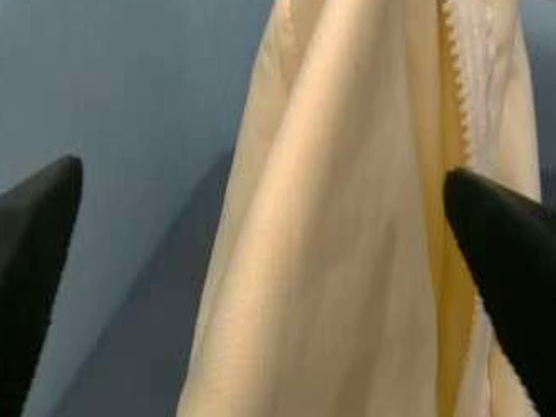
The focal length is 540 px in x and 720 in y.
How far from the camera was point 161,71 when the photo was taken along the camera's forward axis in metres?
0.727

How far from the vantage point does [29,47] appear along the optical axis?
1.739 feet

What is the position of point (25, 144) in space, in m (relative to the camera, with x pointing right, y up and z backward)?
(-0.262, 0.050, -0.536)

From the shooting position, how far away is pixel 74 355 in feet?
2.044

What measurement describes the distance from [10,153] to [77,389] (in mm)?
230

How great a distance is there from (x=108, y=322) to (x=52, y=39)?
0.273 metres

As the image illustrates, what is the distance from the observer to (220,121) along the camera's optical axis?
854mm

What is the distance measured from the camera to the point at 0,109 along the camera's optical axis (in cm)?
50.6

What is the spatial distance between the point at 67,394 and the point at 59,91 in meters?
0.265

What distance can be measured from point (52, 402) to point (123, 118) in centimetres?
26.9

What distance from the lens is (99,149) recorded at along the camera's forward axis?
63.1cm

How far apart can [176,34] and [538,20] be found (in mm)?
445

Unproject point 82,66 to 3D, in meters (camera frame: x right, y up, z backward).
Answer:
(-0.224, 0.122, -0.597)

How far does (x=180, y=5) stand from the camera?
0.748 metres

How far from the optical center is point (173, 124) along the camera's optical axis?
76.1 centimetres

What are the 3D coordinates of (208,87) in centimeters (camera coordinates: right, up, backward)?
(-10.9, 14.0, -83.1)

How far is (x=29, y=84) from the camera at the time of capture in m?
0.533

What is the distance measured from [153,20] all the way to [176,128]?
0.398ft
